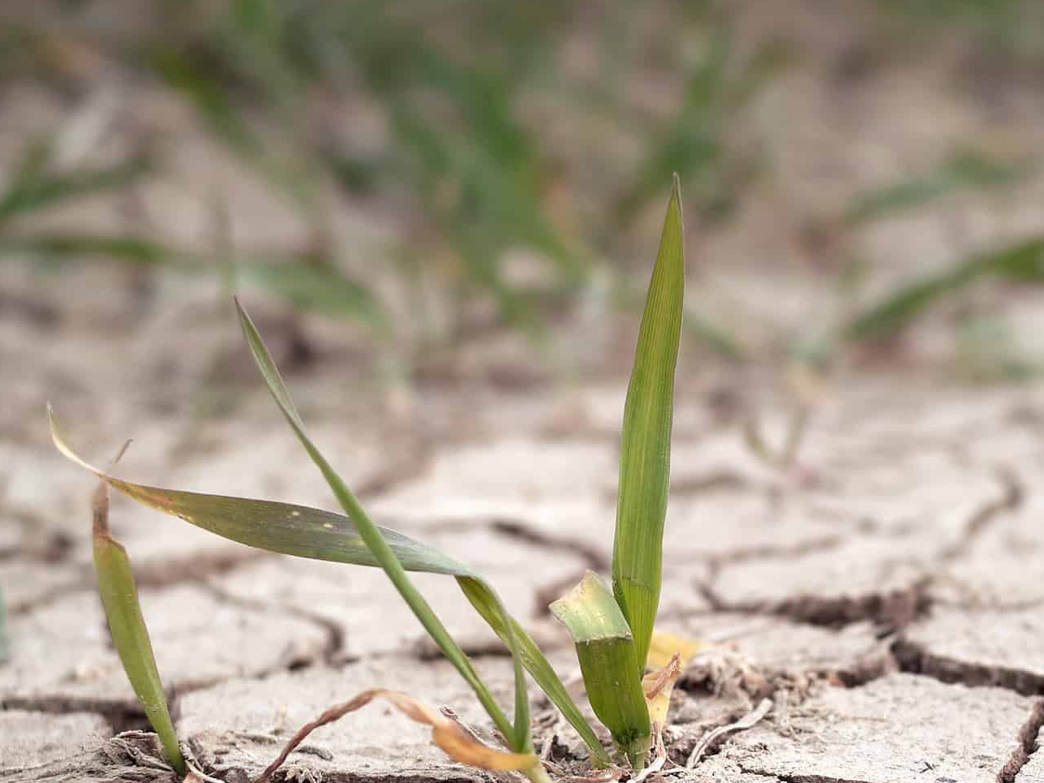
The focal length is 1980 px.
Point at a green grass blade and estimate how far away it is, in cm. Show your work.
Location: (345, 548)
Edges: (49, 423), (602, 742)
Size in the image = sqrt((602 - 49)^2 + (742 - 423)^2) = 638 px
Actual size ≈ 10.4 cm
Depth = focal length * actual size / size in the image = 1980 * 10.4 / 638 = 32.3 cm
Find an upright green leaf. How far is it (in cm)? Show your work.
Location: (650, 440)
Edges: (638, 668), (671, 187)
Size in the image = sqrt((671 - 638)^2 + (668 - 187)^2) = 482 px
Actual size ≈ 8.0 cm
Depth = focal length * actual size / size in the image = 1980 * 8.0 / 482 = 32.9 cm
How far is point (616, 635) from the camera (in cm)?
32.0
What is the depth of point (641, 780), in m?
0.34
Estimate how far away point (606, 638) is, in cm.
32.0
